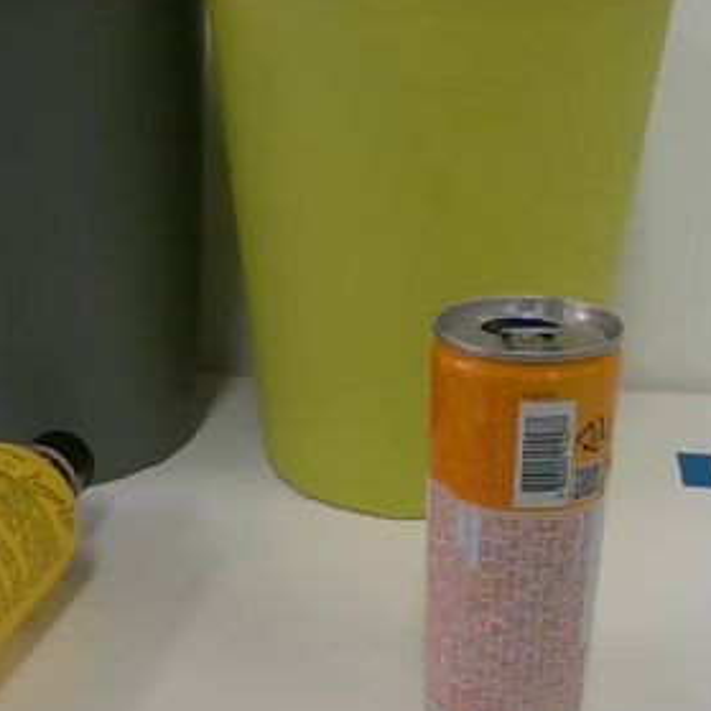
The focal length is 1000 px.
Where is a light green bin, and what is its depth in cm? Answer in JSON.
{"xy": [426, 202], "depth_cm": 37.7}
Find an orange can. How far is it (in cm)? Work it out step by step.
Location: (521, 538)
Opposite edges: (426, 523), (599, 528)
Apparent span = sqrt((599 - 426)^2 + (528 - 523)^2) = 173 px
Real span ≈ 4.9 cm
Distance from the camera = focal length * real span / apparent span = 1000 * 4.9 / 173 = 28.3 cm
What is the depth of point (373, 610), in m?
0.384
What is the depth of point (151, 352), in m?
0.475
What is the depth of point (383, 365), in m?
0.414
